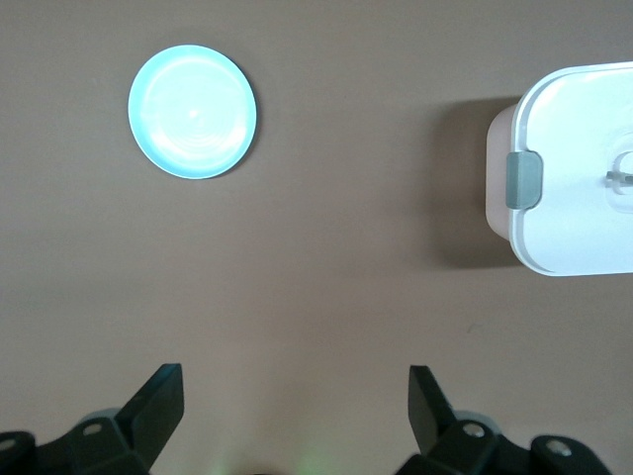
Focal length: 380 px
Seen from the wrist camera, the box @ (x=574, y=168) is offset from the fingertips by 29.8 cm to the right.
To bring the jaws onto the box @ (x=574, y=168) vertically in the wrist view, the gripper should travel 12.1 cm up.
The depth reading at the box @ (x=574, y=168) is 43.1 cm.
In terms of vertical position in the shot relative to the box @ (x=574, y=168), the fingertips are further down.
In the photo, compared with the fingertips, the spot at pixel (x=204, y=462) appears lower.
